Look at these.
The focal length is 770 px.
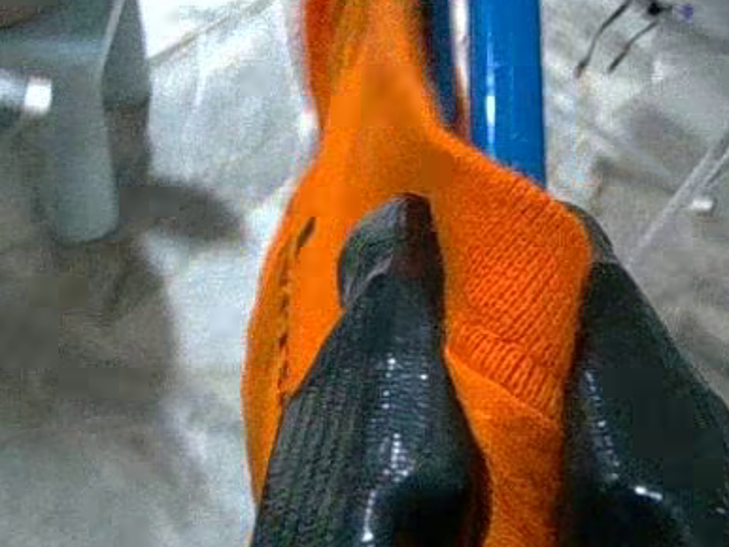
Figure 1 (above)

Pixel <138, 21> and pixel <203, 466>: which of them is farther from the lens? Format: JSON {"answer": "pixel <138, 21>"}
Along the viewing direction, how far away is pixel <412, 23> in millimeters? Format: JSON {"answer_mm": 113}
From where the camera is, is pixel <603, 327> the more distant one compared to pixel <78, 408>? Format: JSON {"answer": false}
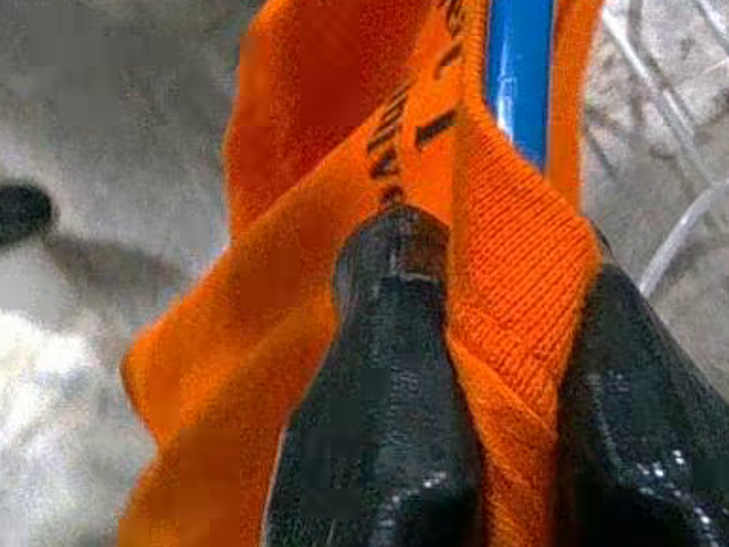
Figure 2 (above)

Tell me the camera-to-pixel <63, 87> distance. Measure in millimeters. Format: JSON {"answer_mm": 910}
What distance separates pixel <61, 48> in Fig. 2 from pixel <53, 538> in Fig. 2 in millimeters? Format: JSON {"answer_mm": 547}
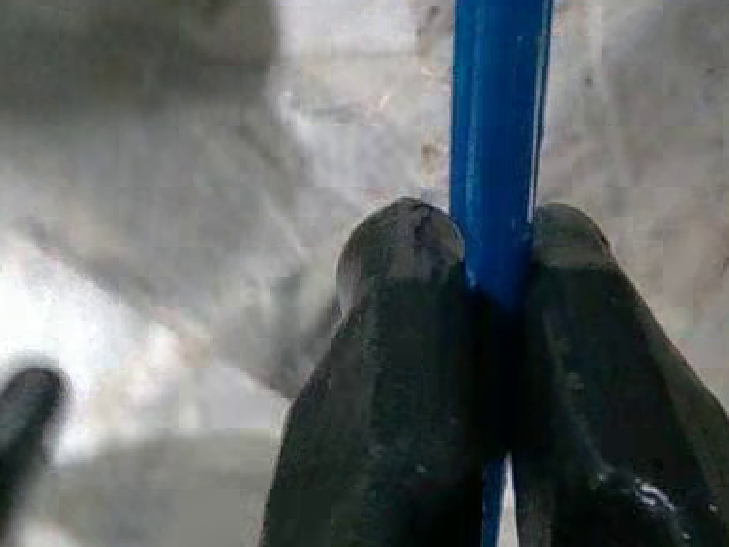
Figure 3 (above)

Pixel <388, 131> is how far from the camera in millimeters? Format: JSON {"answer_mm": 825}
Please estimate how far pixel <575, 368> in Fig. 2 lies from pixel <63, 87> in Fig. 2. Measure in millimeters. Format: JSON {"answer_mm": 952}
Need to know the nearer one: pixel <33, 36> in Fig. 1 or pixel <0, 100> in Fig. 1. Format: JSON {"answer": "pixel <33, 36> in Fig. 1"}
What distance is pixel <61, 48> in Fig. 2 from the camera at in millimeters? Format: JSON {"answer_mm": 921}
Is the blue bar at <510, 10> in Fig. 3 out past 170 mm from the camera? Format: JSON {"answer": false}
